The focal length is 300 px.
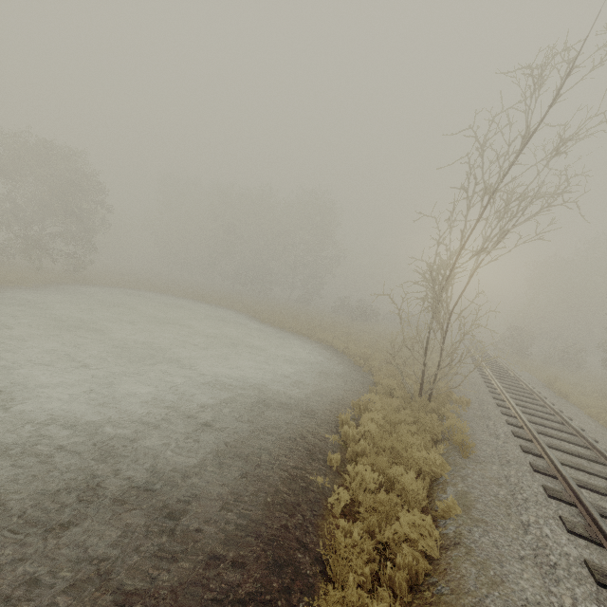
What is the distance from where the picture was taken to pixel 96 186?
27812 mm

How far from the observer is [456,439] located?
7102mm

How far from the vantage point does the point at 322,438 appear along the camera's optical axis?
770cm

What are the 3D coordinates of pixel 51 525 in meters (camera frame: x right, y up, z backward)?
(-3.38, -2.99, -4.07)

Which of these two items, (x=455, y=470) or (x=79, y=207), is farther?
(x=79, y=207)

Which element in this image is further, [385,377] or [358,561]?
[385,377]

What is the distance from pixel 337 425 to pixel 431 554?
4427mm

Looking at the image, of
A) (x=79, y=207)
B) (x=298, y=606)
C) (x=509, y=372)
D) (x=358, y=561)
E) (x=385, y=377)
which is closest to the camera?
(x=298, y=606)

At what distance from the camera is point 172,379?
9.82m

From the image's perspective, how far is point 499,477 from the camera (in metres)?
6.31

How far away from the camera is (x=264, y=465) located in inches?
244

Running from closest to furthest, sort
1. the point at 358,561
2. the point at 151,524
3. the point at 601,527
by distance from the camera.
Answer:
the point at 358,561 → the point at 151,524 → the point at 601,527

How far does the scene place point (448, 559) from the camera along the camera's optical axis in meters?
4.20

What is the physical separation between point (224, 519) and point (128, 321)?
1493cm

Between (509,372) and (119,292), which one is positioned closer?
(509,372)

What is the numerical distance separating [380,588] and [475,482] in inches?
129

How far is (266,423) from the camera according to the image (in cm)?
800

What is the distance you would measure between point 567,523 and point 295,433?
5275mm

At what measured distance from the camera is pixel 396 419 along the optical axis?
28.0ft

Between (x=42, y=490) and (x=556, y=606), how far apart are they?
7.06 m

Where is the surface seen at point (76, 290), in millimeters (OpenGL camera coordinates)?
(-17506, 987, -23391)
